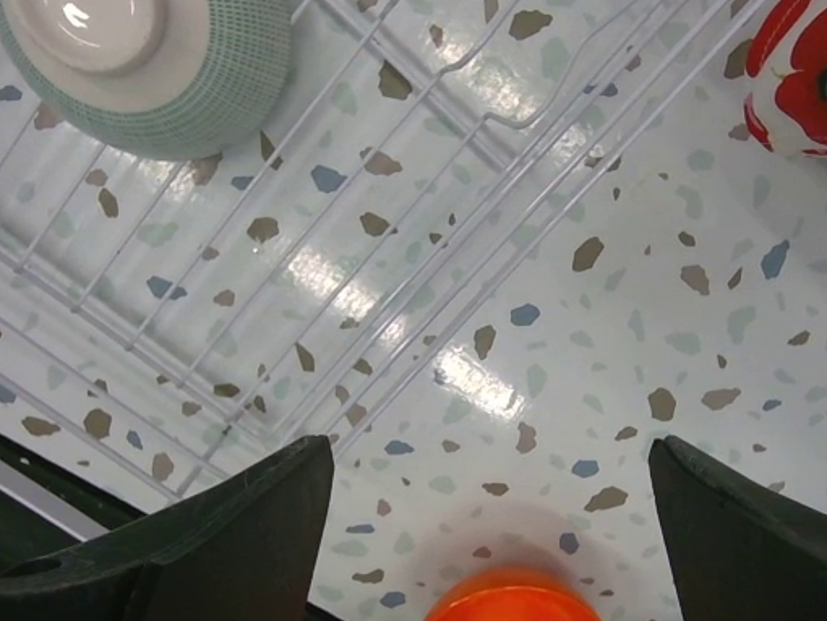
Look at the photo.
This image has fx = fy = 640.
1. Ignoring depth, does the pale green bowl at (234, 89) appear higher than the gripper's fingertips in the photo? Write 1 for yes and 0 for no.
1
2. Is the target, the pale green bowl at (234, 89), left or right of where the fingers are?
left
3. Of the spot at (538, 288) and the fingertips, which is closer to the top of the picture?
the spot at (538, 288)
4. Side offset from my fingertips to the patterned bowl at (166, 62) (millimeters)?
119 mm to the left
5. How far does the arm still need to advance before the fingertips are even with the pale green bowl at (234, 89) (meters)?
0.168 m
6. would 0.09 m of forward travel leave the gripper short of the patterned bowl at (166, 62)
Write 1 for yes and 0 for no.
1
